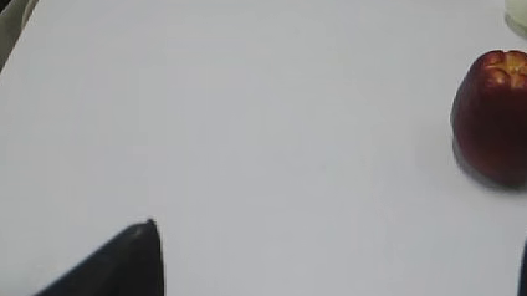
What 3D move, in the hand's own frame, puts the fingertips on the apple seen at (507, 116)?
0.108 metres right / 0.069 metres down / 0.250 metres forward

